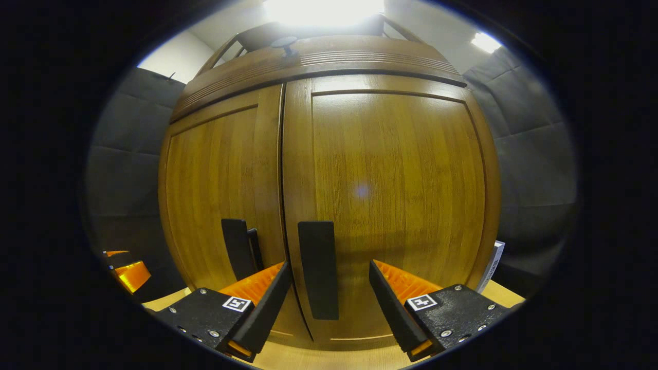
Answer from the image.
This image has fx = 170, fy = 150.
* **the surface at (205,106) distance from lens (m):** 0.17
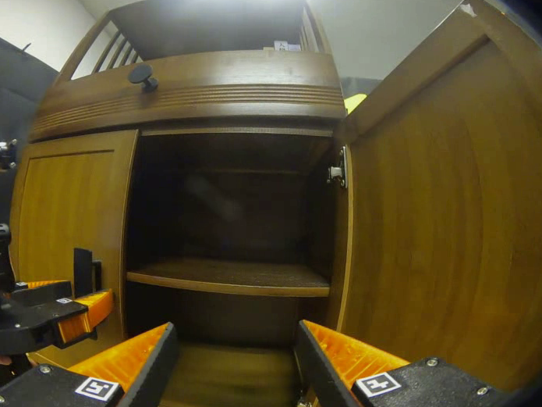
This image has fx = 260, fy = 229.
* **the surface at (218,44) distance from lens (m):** 0.68
